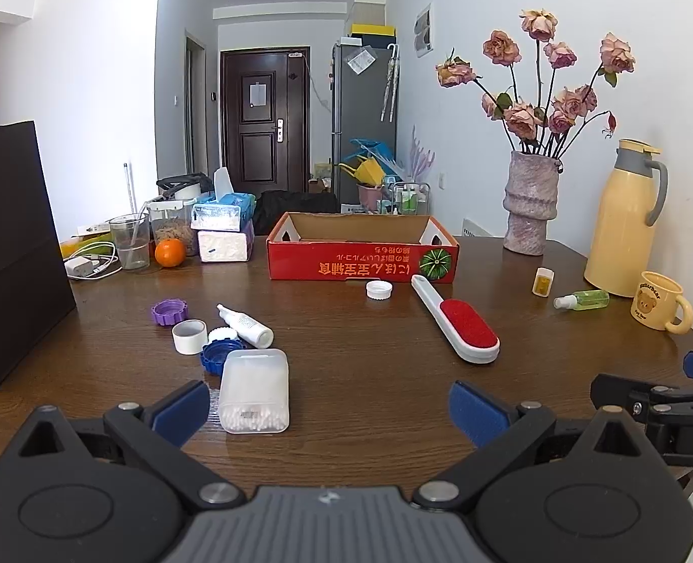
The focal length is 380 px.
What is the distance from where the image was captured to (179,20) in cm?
263.9

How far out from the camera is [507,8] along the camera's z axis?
113.7 cm

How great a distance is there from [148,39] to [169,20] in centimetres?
43.6

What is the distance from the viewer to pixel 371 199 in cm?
291.1

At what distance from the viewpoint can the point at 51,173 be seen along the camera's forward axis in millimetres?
2440

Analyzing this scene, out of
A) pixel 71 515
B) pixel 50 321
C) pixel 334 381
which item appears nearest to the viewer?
pixel 71 515

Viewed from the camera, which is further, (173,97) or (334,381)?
(173,97)

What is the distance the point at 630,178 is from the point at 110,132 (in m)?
3.216

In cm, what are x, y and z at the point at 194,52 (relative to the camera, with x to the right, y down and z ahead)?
(-166.6, -258.9, 340.2)

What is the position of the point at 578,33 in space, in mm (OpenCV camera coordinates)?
(709, -749, 786)

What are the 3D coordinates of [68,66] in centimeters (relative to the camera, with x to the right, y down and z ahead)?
(-228.7, -182.8, 210.1)

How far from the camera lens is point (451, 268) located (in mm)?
642

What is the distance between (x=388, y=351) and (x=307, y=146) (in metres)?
4.687

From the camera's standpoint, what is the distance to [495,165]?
1.494 metres

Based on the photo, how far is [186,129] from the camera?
332.9 centimetres

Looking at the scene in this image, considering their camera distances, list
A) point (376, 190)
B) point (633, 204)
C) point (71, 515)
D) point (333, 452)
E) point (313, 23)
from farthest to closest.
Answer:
1. point (313, 23)
2. point (376, 190)
3. point (633, 204)
4. point (333, 452)
5. point (71, 515)

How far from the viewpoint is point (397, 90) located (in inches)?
117.96

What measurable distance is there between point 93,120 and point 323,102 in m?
2.950

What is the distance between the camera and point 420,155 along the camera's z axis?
2.531m

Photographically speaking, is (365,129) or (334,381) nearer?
(334,381)

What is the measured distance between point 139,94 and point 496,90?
252.4 cm

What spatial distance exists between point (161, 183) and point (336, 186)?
8.962 feet

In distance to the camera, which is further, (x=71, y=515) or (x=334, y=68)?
(x=334, y=68)
